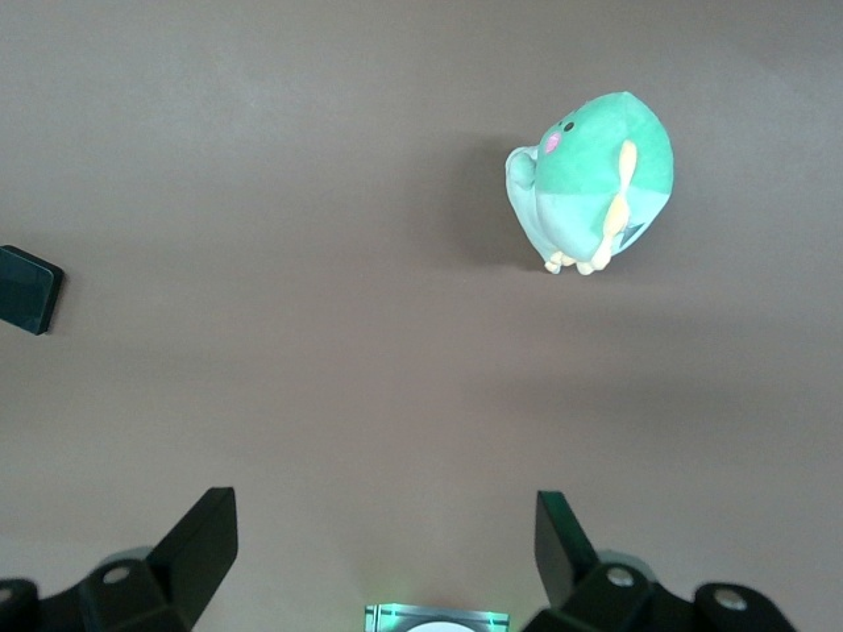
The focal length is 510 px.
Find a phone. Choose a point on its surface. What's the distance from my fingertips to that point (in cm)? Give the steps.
Where the fingertips would meet: pixel (391, 503), depth ≈ 16.4 cm
Phone: pixel (27, 290), depth ≈ 57.2 cm
Forward = object depth − fingertip depth = 57.2 − 16.4 = 40.8 cm
Right of the fingertips ≈ -44.0 cm
Down from the fingertips ≈ -9.1 cm
Distance = √(forward² + right² + down²) = √(40.8² + (-44.0)² + (-9.1)²) = 60.7 cm
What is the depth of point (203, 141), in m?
0.54
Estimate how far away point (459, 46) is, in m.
0.51
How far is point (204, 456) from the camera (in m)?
0.63
